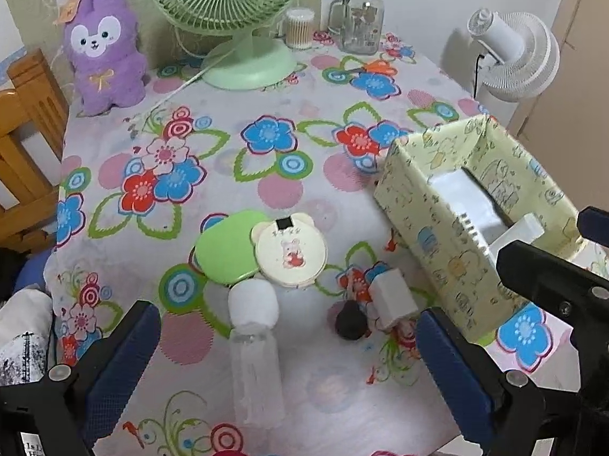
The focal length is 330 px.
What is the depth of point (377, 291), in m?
0.293
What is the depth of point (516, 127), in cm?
123.8
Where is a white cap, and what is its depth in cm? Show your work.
Location: (254, 301)
Edge pixels: (228, 303), (278, 303)
Span in pixels = 278 − 228 = 50 px
Physical span ≈ 4.7 cm
Depth = focal length × physical span ÷ span in pixels = 330 × 4.7 ÷ 50 = 31.0 cm
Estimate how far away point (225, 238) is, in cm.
35.1
